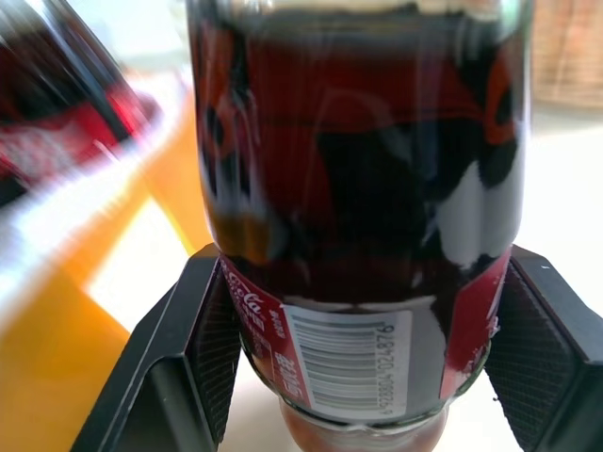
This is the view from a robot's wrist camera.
[request] How far is the spot at (187, 309) from where the picture was taken? Reply in plain English.
[reply] Along the camera's viewing axis, the spot at (187, 309) is 2.4 inches out.
[request] Give the depth of the spot at (525, 350) relative to the camera. Reply in plain English.
[reply] In camera coordinates, the spot at (525, 350) has a depth of 2.5 inches.
[request] Judging from the image, how far is the spot at (187, 309) from the spot at (334, 423)? Reply in plain English.
[reply] Straight-line distance, the spot at (187, 309) to the spot at (334, 423): 1.3 inches.
[request] How far into the scene is the spot at (256, 363), counting from the camera? Reply in plain English.
[reply] In camera coordinates, the spot at (256, 363) has a depth of 2.7 inches.
[request] Determine whether the spot at (513, 273) is located at a distance greater than 5 inches from the camera.
[reply] no
[request] The spot at (221, 415) — depth? Reply in plain English.
[reply] The spot at (221, 415) sits 2.7 inches from the camera.
[request] Estimate the camera's range to the spot at (334, 423). Reply in plain English.
[reply] In this image, the depth of the spot at (334, 423) is roughly 2.6 inches.
